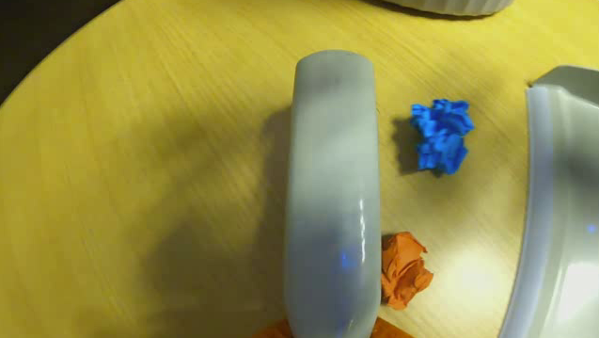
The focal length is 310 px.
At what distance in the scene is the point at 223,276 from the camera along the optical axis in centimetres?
14.7

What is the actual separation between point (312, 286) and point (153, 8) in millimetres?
310

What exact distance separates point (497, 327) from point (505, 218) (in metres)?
0.071

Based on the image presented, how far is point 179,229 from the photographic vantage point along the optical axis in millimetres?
159

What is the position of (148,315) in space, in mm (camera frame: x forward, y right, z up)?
(144, -93, -97)

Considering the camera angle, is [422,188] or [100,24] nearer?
[422,188]

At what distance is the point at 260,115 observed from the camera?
17.5cm

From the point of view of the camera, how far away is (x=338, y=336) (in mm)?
90

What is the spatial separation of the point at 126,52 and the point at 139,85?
0.059 meters

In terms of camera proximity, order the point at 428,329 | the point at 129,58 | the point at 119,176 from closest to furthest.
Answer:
the point at 428,329, the point at 119,176, the point at 129,58

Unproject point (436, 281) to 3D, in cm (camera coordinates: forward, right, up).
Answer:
(13.2, 6.9, -6.5)

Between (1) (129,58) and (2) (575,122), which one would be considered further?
(1) (129,58)

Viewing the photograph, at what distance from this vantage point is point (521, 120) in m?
0.152

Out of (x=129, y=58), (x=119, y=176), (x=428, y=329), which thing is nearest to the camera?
(x=428, y=329)

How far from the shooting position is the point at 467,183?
0.477 ft

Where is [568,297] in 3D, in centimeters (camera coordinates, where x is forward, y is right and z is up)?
(11.0, 16.1, -8.7)

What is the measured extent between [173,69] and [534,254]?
0.903 ft

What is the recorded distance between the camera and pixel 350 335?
9.0cm

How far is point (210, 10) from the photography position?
21.9 cm

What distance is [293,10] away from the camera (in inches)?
8.04

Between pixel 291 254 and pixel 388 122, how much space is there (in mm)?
102

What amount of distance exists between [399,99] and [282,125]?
0.071 metres
